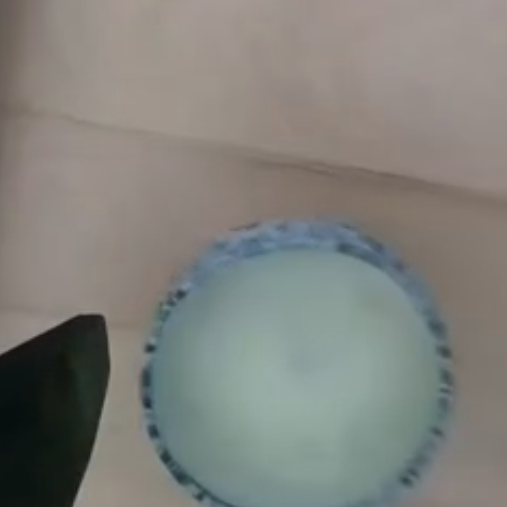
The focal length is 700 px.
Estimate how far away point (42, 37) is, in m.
0.159
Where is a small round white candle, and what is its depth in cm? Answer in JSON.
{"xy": [292, 372], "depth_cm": 13.7}
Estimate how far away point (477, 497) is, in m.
0.169
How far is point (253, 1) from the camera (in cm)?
15.9
